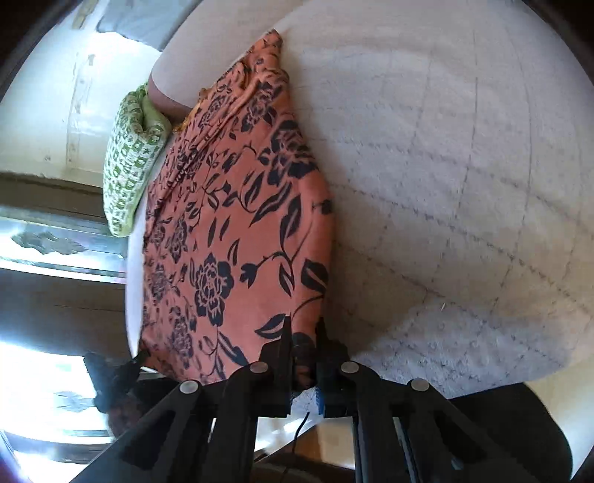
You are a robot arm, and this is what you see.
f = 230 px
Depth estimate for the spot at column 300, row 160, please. Approximately 167 mm.
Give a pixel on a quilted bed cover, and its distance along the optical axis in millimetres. column 445, row 167, 111 mm
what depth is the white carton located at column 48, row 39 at Not in the image.
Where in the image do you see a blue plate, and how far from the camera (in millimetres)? Not found.
